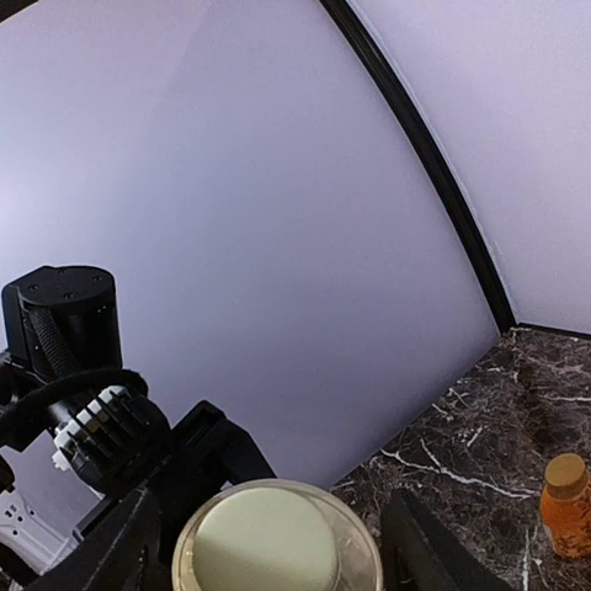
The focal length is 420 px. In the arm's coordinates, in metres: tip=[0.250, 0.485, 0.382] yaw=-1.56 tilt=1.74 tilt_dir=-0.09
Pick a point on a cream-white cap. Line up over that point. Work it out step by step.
Cream-white cap: pixel (264, 542)
Going straight down, the gripper lands: below the image
Error right in the image ≈ 0.003 m
Error up in the image ≈ -0.018 m (measured parallel to the ground, though from here the point appears above the landing spot)
Image right, in the arm's axes = (cos(yaw), sin(yaw)) = (cos(-1.56), sin(-1.56)) = (0.011, -1.000)
Image up, in the arm's axes = (-sin(yaw), cos(yaw)) = (1.000, 0.011)
Move = error right × image right + error up × image up = 0.003 × (0.011, -1.000) + (-0.018) × (1.000, 0.011) = (-0.018, -0.003) m
Target = tip + move = (0.250, 0.485) + (-0.018, -0.003) = (0.232, 0.482) m
Distance to move = √((-0.018)² + (-0.003)²) = 0.018 m
Lined up to begin with (within 0.02 m)? 0.018 < 0.02, so yes
